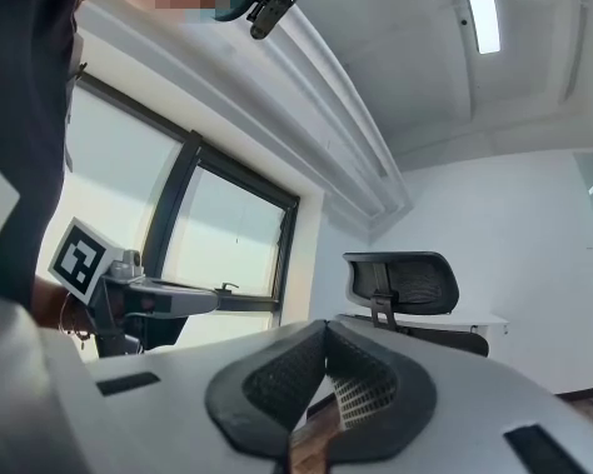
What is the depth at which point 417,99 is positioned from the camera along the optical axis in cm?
166.0

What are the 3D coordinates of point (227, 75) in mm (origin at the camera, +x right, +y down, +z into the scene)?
(-416, -871, 843)

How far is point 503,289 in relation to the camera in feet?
3.289

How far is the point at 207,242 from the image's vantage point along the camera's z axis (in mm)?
1119

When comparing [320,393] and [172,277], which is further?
[320,393]

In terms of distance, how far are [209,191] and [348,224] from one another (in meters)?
1.227

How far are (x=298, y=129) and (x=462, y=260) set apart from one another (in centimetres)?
180.1

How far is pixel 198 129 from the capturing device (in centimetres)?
96.7

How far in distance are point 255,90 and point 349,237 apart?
4.597 feet

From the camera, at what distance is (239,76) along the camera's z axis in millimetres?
853

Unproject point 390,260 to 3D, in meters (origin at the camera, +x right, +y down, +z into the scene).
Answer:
(0.223, 0.058, 0.411)

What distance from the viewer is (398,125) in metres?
2.110

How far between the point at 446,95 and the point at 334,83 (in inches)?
74.04

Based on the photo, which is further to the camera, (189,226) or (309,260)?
(309,260)

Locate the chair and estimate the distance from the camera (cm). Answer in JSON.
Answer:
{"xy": [400, 284], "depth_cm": 42.6}

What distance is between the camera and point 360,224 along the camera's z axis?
77.88 inches

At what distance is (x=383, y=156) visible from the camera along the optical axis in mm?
1204
